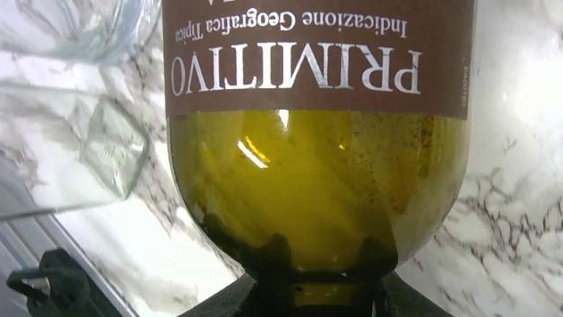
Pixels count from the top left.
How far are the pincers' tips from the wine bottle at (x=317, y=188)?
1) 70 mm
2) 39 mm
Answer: 1
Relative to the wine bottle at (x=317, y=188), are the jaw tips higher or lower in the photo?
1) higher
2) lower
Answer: 2
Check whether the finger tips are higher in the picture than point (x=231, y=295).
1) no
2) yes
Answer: 2
